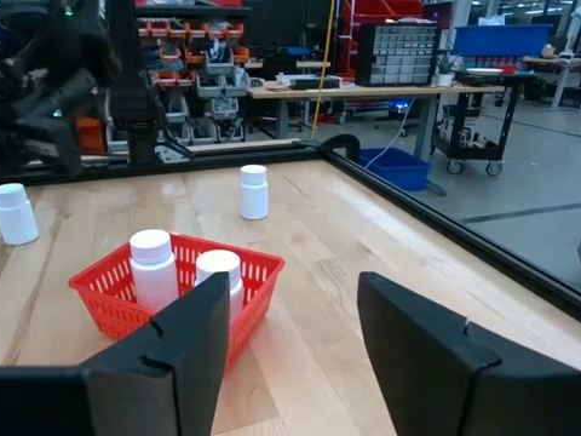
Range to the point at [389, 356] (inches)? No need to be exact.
3 inches.

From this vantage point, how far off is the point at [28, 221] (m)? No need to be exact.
0.45 metres.

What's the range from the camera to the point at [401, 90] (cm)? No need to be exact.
249 centimetres.

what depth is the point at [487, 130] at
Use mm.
3652 millimetres.

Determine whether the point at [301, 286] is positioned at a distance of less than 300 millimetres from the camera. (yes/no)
No.

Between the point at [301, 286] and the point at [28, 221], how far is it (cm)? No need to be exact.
35 centimetres.

